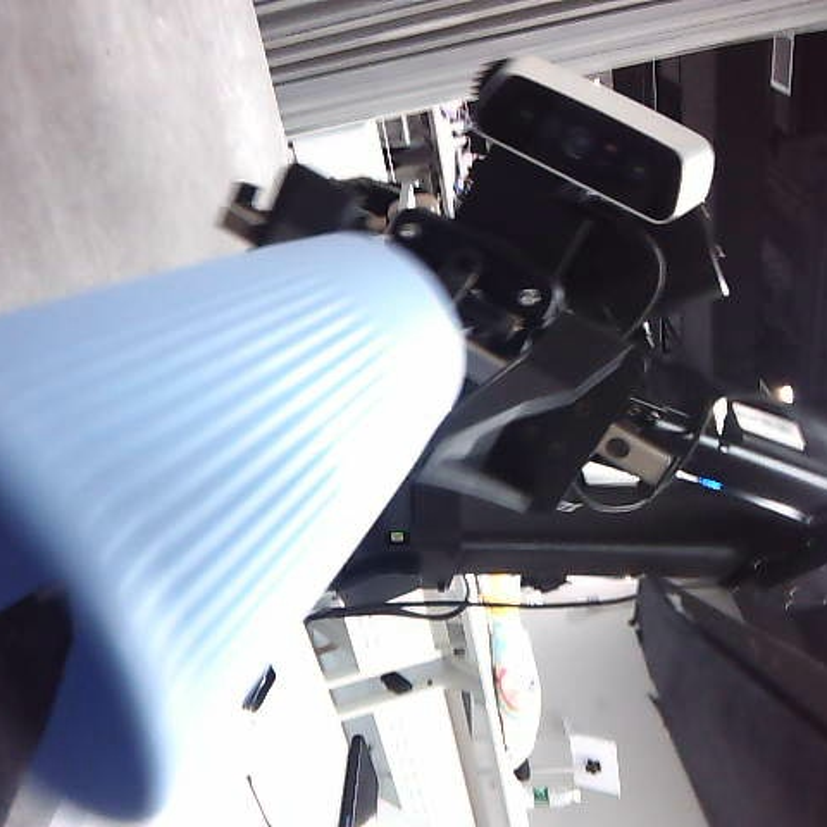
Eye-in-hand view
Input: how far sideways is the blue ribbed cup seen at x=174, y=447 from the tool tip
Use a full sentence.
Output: Relative to the jaws, the side-to-side position of the blue ribbed cup seen at x=174, y=447 is 27 millimetres to the left.
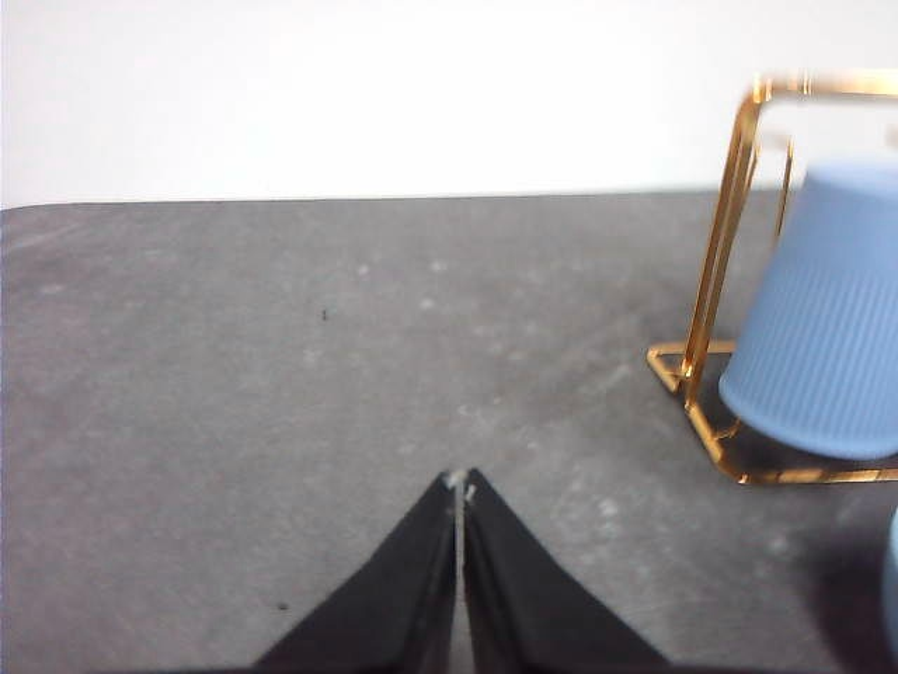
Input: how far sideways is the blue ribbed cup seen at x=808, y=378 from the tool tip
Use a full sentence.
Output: Relative to the jaws, the side-to-side position of the blue ribbed cup seen at x=808, y=378 is 147 millimetres to the right.
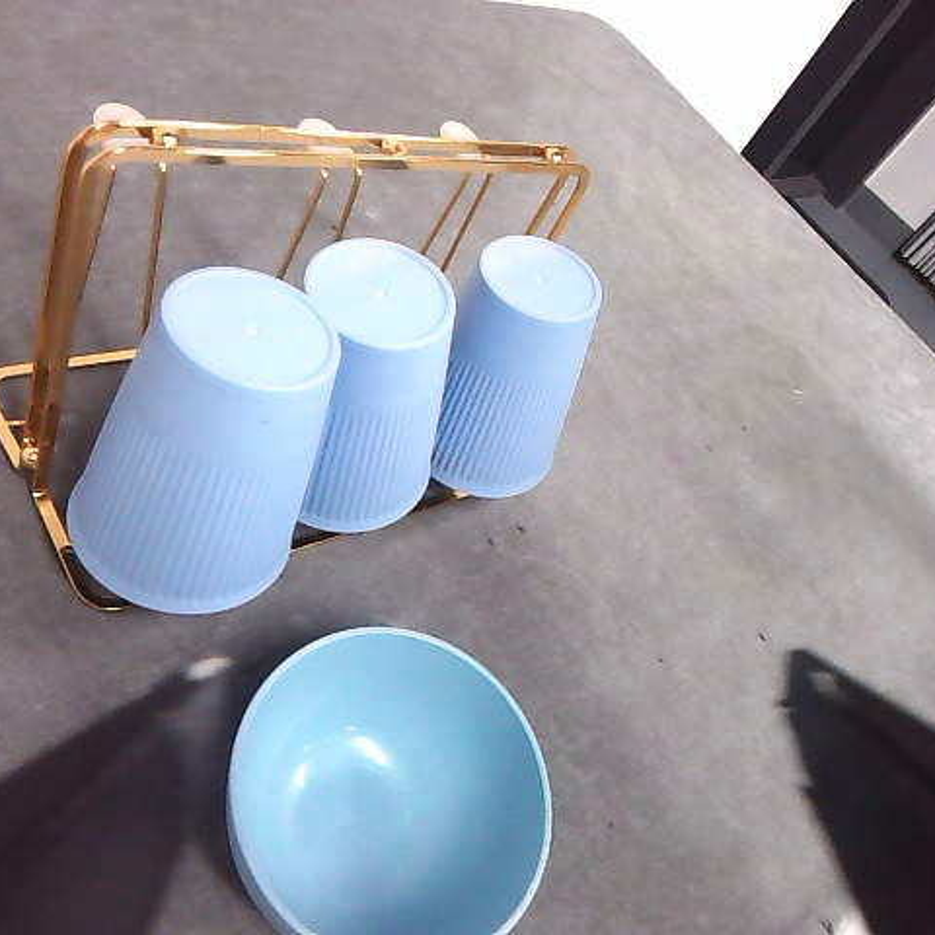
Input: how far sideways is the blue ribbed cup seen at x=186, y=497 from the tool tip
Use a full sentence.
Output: Relative to the jaws, the side-to-side position of the blue ribbed cup seen at x=186, y=497 is 106 millimetres to the left.
